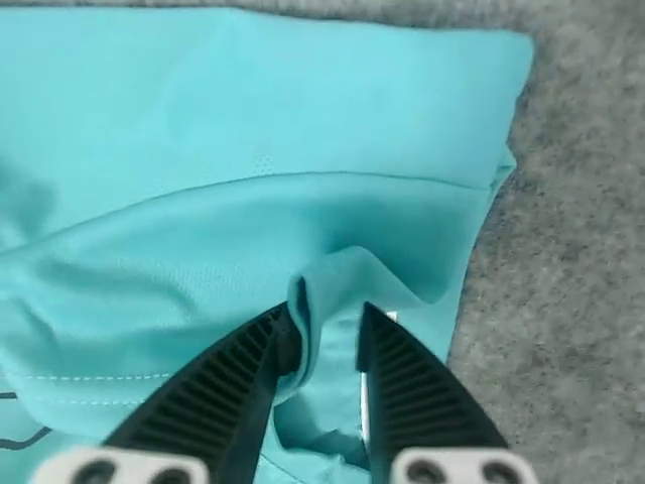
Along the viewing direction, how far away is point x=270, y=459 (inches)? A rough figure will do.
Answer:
6 inches
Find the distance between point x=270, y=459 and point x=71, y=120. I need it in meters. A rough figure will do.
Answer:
0.13 meters
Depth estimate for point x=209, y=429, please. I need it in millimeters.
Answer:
85 millimeters
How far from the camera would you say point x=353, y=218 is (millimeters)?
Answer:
133 millimeters
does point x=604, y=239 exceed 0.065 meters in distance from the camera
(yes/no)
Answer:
yes
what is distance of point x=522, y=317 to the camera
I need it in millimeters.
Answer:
148 millimeters
